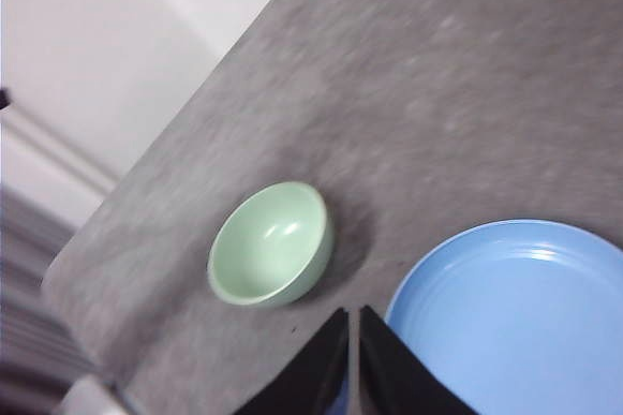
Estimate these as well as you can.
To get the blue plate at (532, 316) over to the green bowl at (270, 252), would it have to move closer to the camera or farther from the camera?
farther
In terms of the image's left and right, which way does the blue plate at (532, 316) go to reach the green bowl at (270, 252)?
left
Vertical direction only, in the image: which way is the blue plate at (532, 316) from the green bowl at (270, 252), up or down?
down
